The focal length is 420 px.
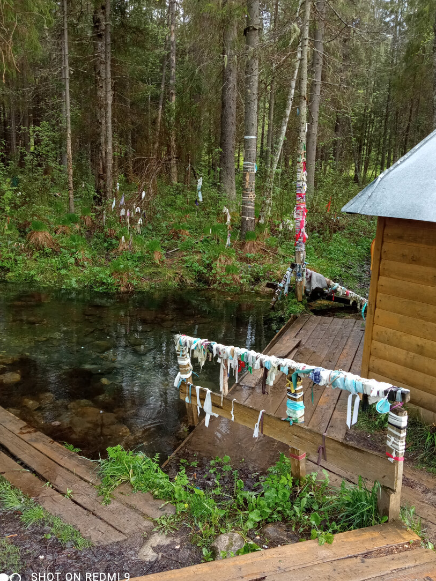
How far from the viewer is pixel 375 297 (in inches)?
193

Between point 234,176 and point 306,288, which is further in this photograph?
point 234,176

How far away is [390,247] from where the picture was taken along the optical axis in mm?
4717

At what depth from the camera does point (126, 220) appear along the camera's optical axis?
13.9 metres

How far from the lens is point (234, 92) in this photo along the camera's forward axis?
14.8m

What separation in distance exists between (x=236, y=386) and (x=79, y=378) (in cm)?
276

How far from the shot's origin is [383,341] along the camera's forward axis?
192 inches

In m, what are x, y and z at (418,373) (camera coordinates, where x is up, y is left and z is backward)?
(-0.91, -2.19, -4.54)

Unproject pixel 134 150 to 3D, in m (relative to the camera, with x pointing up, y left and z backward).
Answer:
(5.98, 3.58, -17.87)

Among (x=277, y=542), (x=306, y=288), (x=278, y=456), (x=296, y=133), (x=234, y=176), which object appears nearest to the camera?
(x=277, y=542)

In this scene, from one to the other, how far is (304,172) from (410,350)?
16.8 ft

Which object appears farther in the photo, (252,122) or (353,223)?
(353,223)

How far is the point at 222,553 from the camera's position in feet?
9.14

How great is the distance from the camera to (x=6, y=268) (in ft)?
38.7

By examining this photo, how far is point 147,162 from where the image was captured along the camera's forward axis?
49.2ft

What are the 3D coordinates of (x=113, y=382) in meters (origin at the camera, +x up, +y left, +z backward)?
(-1.48, 1.67, -6.66)

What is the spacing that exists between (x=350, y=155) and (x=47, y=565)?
34.7 m

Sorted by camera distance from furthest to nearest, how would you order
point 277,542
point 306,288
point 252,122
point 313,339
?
point 252,122 > point 306,288 > point 313,339 > point 277,542

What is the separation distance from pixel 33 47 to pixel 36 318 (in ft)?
21.3

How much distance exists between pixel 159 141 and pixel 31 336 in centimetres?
959

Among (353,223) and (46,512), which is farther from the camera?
(353,223)

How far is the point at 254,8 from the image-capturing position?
10.7 metres

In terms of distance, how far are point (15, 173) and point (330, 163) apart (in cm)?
1447
